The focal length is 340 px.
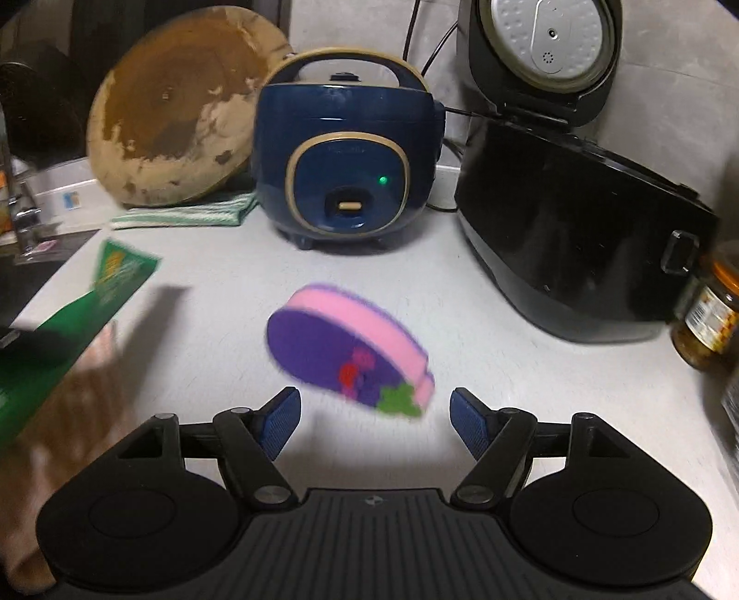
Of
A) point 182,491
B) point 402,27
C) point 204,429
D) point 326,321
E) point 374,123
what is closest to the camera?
point 182,491

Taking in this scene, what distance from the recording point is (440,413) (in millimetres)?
222

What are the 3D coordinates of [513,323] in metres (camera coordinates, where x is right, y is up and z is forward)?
(0.130, -0.008, 0.307)

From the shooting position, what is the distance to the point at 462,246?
425mm

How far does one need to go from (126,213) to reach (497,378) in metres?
0.561

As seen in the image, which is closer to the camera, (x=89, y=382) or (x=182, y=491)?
(x=182, y=491)

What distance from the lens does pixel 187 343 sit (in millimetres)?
251

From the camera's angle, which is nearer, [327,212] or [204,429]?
[204,429]

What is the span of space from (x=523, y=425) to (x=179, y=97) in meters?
0.562

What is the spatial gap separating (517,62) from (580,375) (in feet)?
1.338

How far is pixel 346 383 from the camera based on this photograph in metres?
0.210

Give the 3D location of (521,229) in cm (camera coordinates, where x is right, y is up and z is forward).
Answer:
(12.9, 7.6, 28.0)

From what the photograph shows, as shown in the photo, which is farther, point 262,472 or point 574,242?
point 574,242

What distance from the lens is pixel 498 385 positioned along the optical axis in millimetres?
245

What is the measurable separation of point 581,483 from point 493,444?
2.5 cm

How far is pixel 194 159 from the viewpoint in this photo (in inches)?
16.13

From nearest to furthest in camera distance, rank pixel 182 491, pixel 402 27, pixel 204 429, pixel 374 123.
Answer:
1. pixel 182 491
2. pixel 204 429
3. pixel 374 123
4. pixel 402 27

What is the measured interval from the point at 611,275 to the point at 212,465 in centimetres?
31.1

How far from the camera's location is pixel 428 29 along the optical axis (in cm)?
38.0

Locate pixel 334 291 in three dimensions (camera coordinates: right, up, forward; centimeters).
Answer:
(-2.5, 1.4, 20.4)

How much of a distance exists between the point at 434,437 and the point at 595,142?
613 millimetres

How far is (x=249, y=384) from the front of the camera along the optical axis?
227 mm

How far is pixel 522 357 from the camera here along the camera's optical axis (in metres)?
0.272
